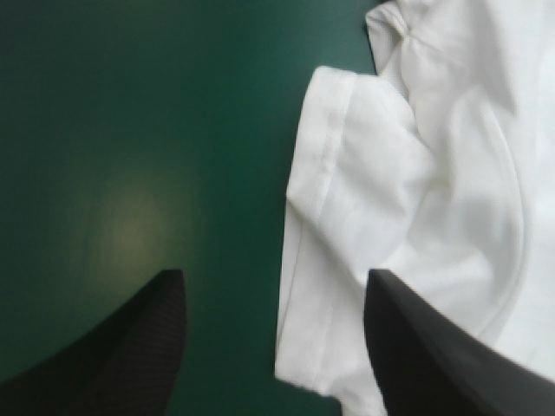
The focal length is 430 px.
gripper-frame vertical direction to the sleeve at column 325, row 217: down
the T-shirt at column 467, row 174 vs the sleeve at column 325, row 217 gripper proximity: sleeve
